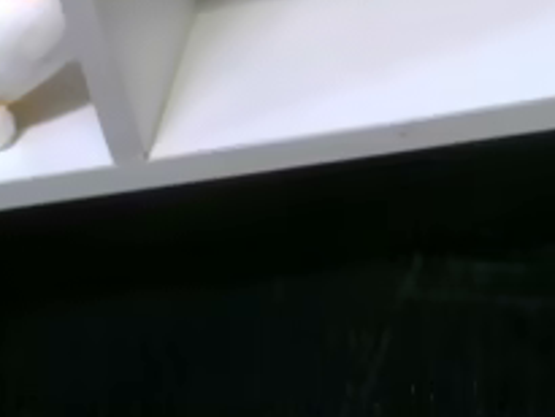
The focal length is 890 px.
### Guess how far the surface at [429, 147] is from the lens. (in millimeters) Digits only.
312

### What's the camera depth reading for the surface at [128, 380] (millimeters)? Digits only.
357

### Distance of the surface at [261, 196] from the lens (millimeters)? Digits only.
442

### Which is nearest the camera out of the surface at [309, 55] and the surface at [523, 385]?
surface at [523, 385]

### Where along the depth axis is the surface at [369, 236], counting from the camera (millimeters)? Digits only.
401

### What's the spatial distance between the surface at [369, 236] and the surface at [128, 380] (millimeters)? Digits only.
123

